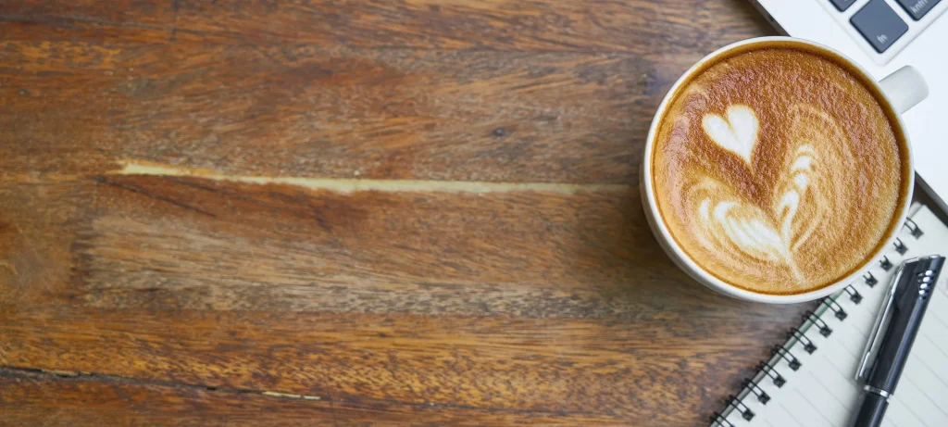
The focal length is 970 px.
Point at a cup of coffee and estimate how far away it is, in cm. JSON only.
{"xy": [780, 168], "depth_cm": 32.2}
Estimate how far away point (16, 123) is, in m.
0.365
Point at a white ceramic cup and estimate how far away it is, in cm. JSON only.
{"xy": [898, 100], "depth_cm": 32.1}
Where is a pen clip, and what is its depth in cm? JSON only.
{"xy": [880, 325], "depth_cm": 34.2}
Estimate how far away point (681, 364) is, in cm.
35.5
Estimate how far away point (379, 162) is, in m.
0.360
